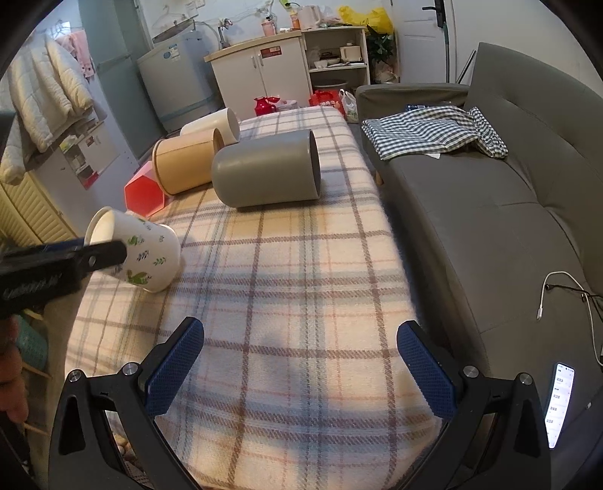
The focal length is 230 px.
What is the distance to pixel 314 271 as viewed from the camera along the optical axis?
181mm

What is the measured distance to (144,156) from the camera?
1377 millimetres

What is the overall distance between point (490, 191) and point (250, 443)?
0.73 m

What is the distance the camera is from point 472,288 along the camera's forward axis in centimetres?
34.3

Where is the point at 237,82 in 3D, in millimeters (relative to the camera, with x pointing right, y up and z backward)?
(-491, 1325, -1396)

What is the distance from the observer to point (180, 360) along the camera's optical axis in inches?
3.17

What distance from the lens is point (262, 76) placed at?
4.524 feet

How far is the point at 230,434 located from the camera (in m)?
0.11

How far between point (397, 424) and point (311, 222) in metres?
0.18

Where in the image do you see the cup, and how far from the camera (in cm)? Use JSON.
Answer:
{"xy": [136, 251], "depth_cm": 15.0}

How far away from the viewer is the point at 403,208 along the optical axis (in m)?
0.59

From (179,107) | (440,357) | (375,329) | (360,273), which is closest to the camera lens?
(440,357)

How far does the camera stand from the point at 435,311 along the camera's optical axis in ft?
1.49

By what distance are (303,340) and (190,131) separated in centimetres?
38.8

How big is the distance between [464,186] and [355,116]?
1.31m

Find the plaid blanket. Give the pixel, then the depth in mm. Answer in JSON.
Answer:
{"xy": [294, 271], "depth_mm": 186}

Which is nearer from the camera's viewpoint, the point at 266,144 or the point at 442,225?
the point at 266,144

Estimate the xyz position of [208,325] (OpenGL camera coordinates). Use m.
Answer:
(-0.073, -0.057, -0.167)

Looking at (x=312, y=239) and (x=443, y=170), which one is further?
(x=443, y=170)
